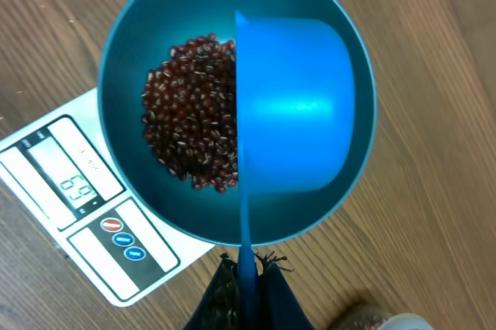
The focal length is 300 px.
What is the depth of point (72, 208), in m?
0.221
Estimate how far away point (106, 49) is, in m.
0.146
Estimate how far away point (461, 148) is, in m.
0.381
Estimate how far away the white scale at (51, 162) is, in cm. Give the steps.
True size: about 15.2 cm
Edge pixels: (37, 119), (160, 283)
Apparent size = sqrt((160 - 37)^2 + (283 - 119)^2) = 205 px
Depth = focal length * true size / apparent size = 300 * 15.2 / 205 = 22.2 cm
